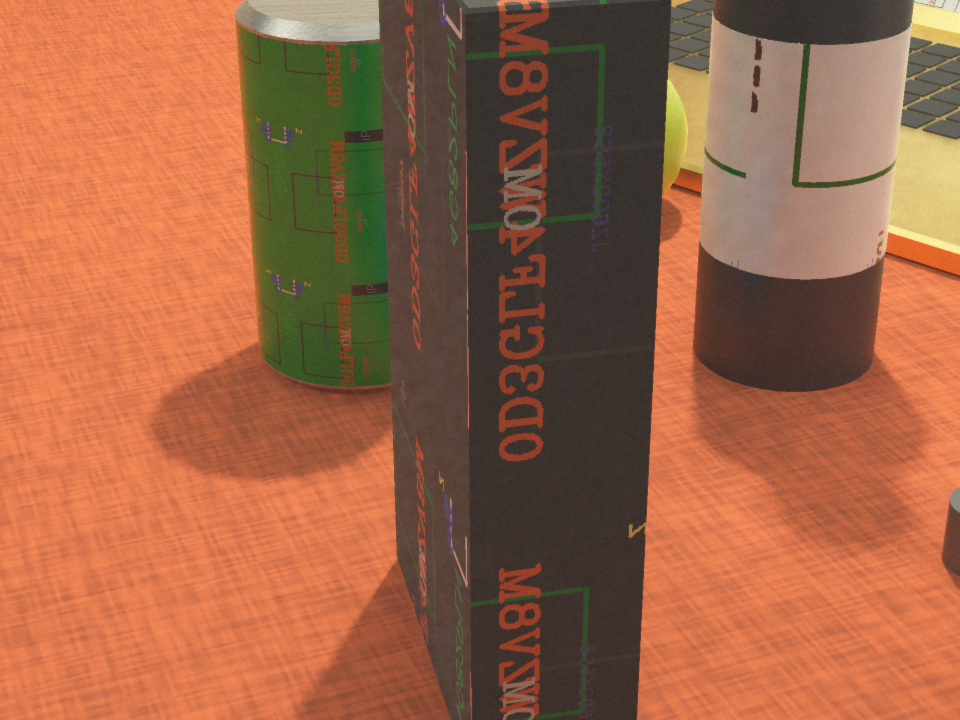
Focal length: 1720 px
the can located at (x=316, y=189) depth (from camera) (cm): 52
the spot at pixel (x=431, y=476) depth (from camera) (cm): 40
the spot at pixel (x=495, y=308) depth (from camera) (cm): 33
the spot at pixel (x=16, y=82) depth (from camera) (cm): 83
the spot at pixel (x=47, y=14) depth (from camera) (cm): 93
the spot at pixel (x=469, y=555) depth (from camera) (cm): 36
